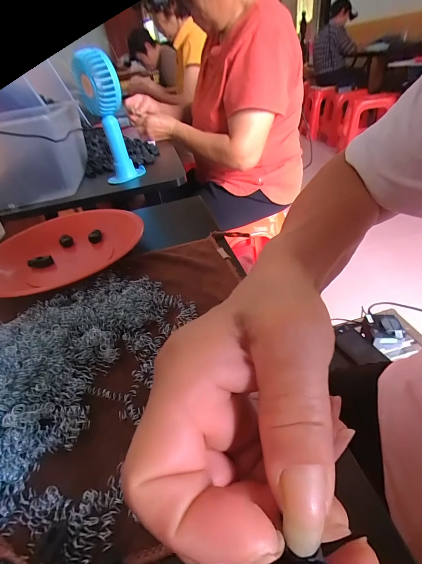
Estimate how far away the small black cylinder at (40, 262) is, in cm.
36.5
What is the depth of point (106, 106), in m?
0.53
